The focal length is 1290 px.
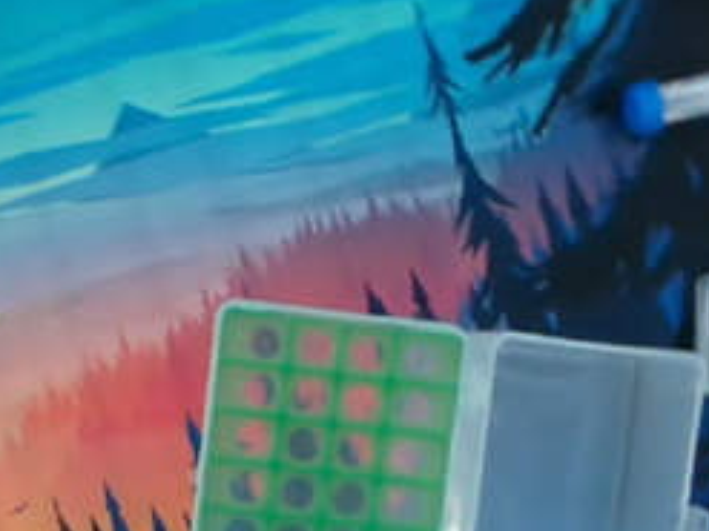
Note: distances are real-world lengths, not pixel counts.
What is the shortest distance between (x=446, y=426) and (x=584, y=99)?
0.677 ft

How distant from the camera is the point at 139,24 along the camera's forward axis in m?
0.58

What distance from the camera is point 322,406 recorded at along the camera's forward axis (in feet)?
1.46

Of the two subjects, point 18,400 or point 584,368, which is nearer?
point 584,368

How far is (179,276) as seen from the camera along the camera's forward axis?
0.58m

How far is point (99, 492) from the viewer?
22.47 inches

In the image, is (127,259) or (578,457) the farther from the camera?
(127,259)

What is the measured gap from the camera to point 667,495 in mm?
505

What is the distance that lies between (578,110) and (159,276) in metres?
0.20

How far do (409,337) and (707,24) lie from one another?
0.24 m

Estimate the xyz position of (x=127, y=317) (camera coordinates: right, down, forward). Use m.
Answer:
(-0.101, 0.023, 0.575)

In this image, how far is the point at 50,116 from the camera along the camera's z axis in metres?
0.57

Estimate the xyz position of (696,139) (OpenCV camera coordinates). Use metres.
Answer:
(0.149, -0.054, 0.598)

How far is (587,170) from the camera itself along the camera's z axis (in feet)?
1.95

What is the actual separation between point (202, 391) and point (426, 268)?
11.4 centimetres

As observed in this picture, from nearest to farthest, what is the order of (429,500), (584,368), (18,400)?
(429,500) < (584,368) < (18,400)

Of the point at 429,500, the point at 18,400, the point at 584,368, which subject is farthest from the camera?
the point at 18,400

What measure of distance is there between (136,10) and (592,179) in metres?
0.22

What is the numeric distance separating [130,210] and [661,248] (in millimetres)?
236

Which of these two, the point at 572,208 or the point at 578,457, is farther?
the point at 572,208

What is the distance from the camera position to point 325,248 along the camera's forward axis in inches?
22.95

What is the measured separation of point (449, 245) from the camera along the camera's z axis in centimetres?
58.7

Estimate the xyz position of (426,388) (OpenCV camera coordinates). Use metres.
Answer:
(0.025, 0.042, 0.448)
